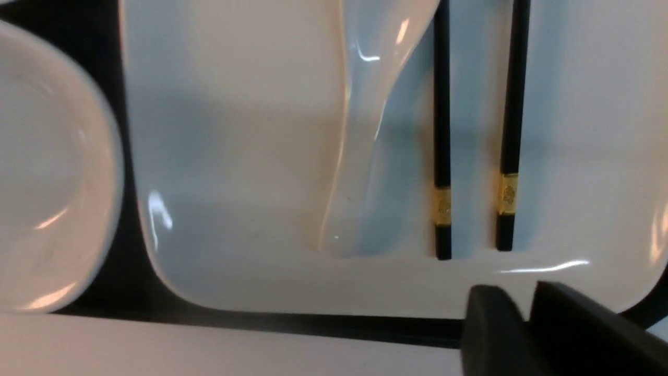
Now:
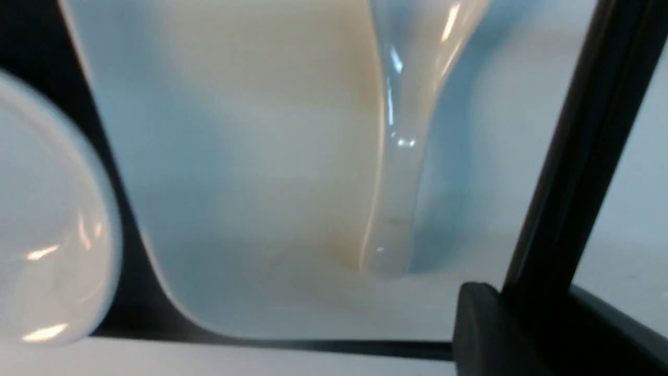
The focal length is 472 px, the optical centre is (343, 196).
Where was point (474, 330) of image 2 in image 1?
on the gripper
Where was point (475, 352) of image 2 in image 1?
on the gripper
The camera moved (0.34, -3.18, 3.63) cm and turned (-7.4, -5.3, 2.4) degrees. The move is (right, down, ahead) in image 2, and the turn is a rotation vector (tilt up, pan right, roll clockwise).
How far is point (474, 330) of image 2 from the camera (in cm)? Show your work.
In image 1: it moves with the camera, so can't triangulate
Depth by eye ~ 9.2 cm
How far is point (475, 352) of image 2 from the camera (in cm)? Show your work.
In image 1: it moves with the camera, so can't triangulate
Depth by eye ~ 8.7 cm
